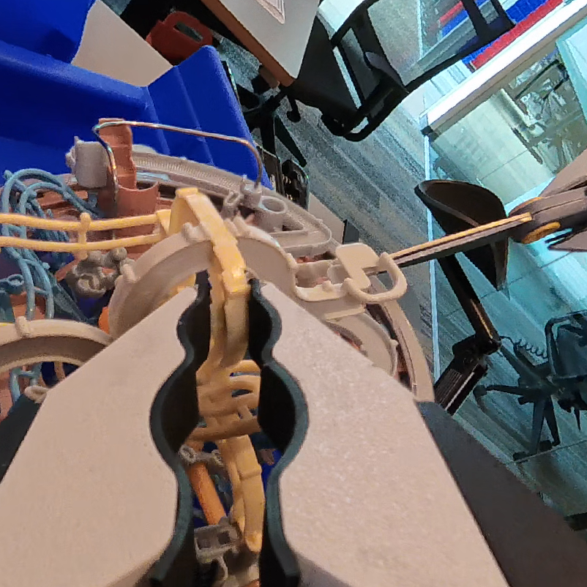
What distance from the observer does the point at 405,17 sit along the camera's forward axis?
2.38 meters

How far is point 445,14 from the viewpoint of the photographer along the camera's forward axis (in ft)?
7.63

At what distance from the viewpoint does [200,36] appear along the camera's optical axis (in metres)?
2.15

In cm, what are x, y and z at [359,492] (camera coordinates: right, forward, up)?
(0.8, 7.8, -2.7)

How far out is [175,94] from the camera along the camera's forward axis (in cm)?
34.2

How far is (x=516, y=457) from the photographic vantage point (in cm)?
300.0

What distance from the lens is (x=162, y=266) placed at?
0.14 metres

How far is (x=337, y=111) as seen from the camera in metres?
2.17

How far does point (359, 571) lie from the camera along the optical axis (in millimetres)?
67

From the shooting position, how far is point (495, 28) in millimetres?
2204
